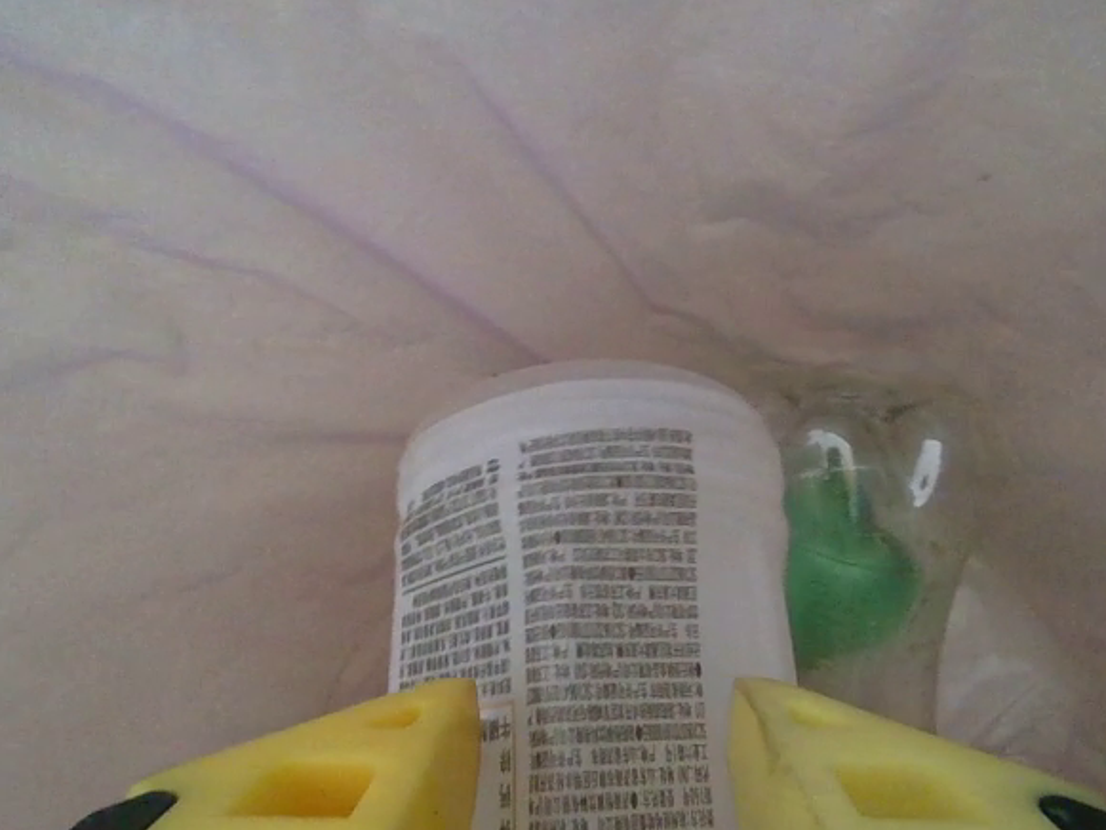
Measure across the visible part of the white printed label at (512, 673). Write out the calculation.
Physical size ≈ 4.1 cm
Edge pixels: (392, 681), (698, 663)
Size in the image = √((698 − 392)² + (681 − 663)²) = 307 px
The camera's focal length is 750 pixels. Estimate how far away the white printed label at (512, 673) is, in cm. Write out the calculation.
Depth = focal length × physical size ÷ size in the image = 750 × 4.1 ÷ 307 = 10.0 cm
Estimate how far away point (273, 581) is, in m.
0.165
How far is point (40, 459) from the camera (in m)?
0.109
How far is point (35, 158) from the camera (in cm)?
8.5
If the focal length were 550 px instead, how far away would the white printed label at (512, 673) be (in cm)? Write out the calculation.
Depth = focal length × physical size ÷ size in the image = 550 × 4.1 ÷ 307 = 7.3 cm
